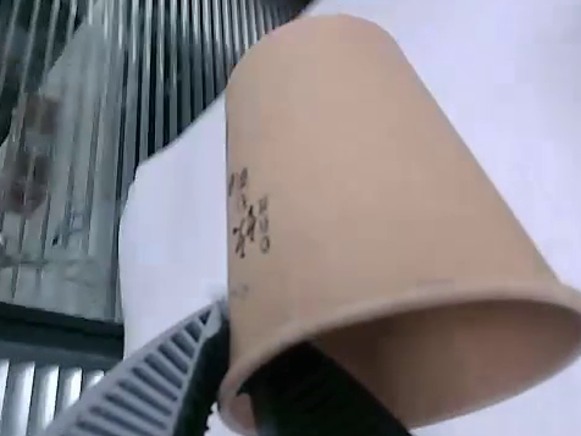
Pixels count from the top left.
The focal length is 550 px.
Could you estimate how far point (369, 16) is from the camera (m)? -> 0.386 metres
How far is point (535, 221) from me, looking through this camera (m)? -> 0.267 metres
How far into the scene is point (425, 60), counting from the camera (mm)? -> 339 millimetres
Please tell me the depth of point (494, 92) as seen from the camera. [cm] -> 29.8 centimetres
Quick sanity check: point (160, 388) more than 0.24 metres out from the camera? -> no
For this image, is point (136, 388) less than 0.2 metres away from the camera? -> yes
